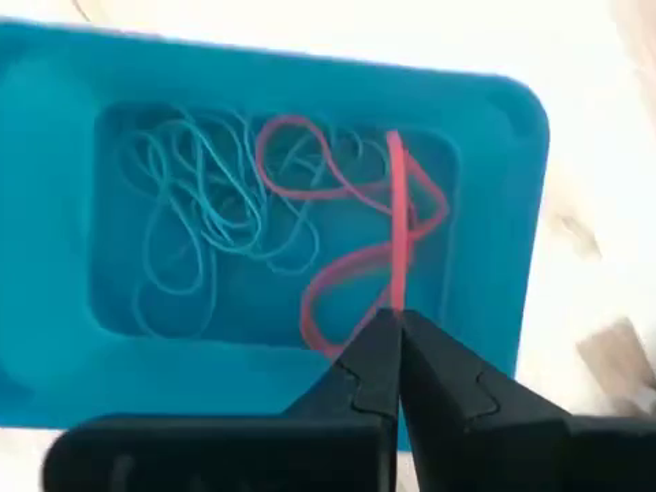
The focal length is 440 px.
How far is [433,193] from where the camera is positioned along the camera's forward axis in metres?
0.201

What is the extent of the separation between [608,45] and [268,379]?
21.6 cm

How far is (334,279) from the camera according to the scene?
0.679ft

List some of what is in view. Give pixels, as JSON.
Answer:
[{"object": "red band", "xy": [395, 205]}, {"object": "tray among blue bands", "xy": [205, 220]}]

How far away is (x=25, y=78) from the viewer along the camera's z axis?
0.159 metres

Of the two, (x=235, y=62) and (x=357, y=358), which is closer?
(x=357, y=358)

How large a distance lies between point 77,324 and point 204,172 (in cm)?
8.9

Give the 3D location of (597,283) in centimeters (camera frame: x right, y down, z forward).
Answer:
(13.2, 1.8, 20.7)

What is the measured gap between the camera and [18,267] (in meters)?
0.171

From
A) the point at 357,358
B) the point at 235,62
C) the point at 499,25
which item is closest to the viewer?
the point at 357,358

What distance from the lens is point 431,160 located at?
199mm

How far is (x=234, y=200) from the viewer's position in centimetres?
20.2

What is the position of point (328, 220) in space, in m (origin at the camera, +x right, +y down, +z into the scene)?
(0.001, -0.011, 0.203)

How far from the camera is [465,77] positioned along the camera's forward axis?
135 mm

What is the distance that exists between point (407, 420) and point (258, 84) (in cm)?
12.6

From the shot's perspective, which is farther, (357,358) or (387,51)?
(387,51)

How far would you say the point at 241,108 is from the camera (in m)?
0.192

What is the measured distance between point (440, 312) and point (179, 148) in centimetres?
14.0
